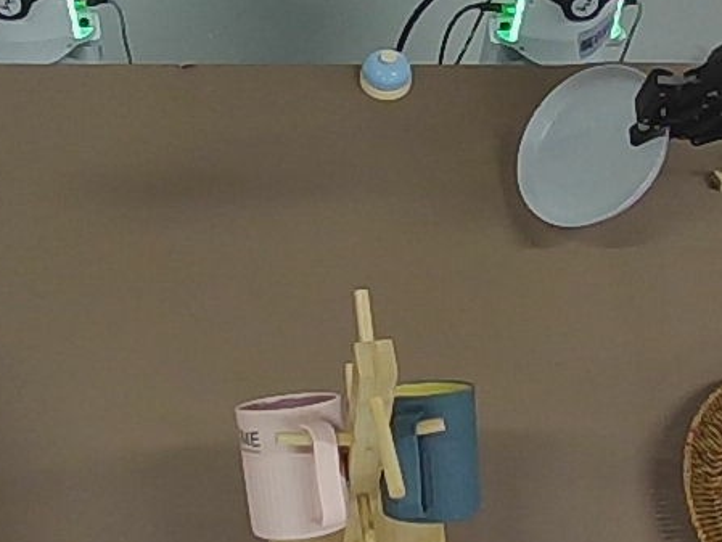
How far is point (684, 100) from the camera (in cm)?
95.5
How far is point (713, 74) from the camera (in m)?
0.921
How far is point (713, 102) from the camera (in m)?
0.956
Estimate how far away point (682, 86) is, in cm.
94.4
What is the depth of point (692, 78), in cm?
94.2
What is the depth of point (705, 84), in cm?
93.0
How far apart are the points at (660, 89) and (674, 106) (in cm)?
5.3
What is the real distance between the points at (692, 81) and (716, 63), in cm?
3.0
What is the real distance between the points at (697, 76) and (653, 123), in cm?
7.5
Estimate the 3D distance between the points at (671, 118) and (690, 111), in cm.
2.1
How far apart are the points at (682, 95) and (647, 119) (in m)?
0.047
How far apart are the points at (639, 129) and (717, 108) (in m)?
0.080
